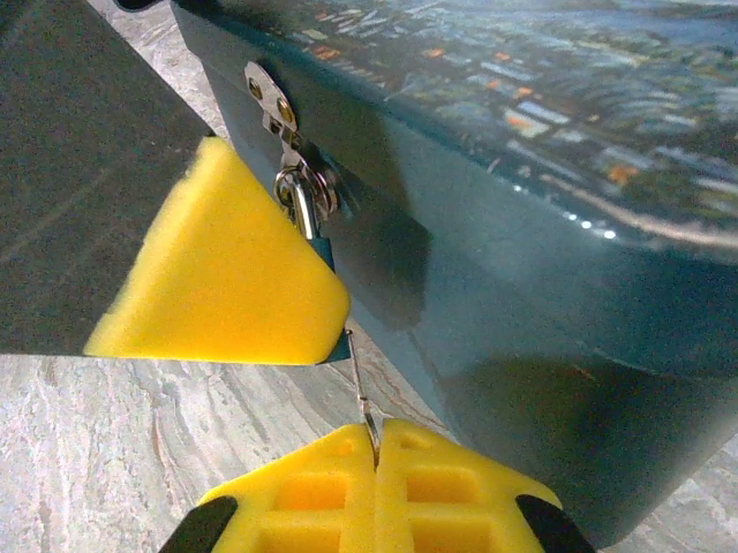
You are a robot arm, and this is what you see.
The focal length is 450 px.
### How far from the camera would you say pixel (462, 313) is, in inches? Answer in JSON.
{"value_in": 3}

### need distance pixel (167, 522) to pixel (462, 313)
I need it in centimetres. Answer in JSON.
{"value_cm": 15}

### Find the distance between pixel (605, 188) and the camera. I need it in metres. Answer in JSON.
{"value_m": 0.04}

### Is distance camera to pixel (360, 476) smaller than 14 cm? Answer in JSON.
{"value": true}

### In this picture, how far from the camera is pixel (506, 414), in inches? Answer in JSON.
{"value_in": 4}

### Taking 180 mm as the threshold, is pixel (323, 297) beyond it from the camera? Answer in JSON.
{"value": false}

